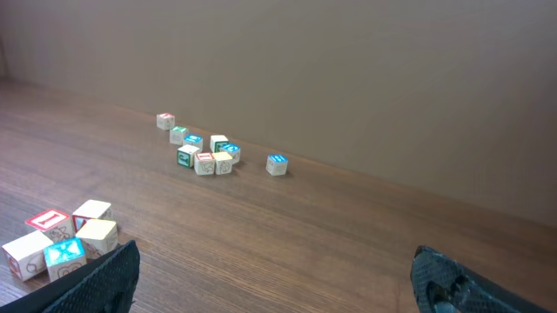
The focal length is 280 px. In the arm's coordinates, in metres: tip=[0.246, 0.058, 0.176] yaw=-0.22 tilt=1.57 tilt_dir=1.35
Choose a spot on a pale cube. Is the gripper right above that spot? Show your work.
Pale cube: pixel (23, 255)
Going straight down, the gripper lands: below the image
Gap right in the image ≈ -0.213 m
Gap up in the image ≈ 0.129 m
Image right, in the arm's axes = (cos(yaw), sin(yaw)) = (cos(-0.22), sin(-0.22)) = (0.976, -0.218)
Image up, in the arm's axes = (-sin(yaw), cos(yaw)) = (0.218, 0.976)
Move = gap right × image right + gap up × image up = -0.213 × (0.976, -0.218) + 0.129 × (0.218, 0.976) = (-0.180, 0.172) m
New position = tip + move = (0.246, 0.058) + (-0.180, 0.172) = (0.066, 0.230) m
Distance to move = √((-0.180)² + 0.172²) = 0.249 m
Lined up (within 0.02 m)? 0.249 ≥ 0.02, so no
